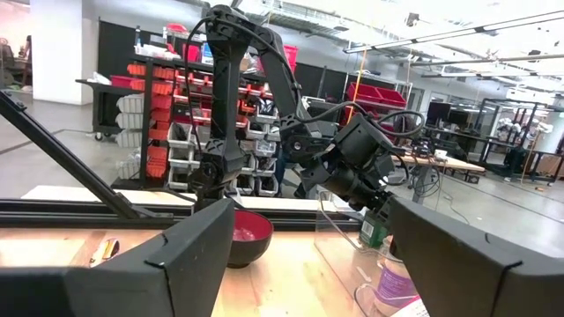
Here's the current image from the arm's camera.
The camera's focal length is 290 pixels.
forward distance from the gripper tips along the gripper's pointing direction to the purple-labelled bottle at (394, 283) - 0.213 m
the purple-labelled bottle at (394, 283) side-to-side offset relative to the gripper - 0.143 m to the right
